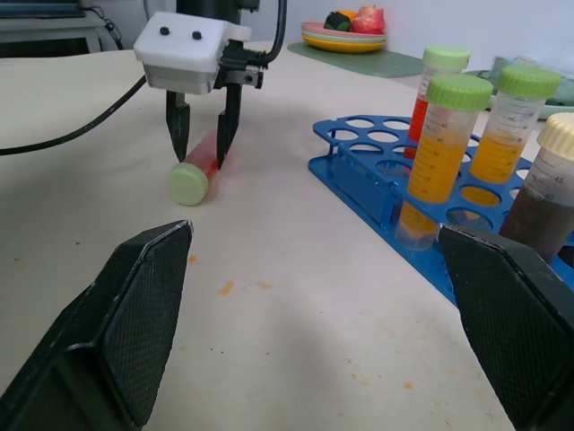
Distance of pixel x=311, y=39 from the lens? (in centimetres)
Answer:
78.4
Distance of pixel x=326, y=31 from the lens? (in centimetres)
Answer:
75.5
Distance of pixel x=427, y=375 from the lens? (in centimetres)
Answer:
17.9
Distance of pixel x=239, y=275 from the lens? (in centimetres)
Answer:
23.2
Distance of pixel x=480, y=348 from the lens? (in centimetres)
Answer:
7.9
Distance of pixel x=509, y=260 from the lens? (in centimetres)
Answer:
7.2
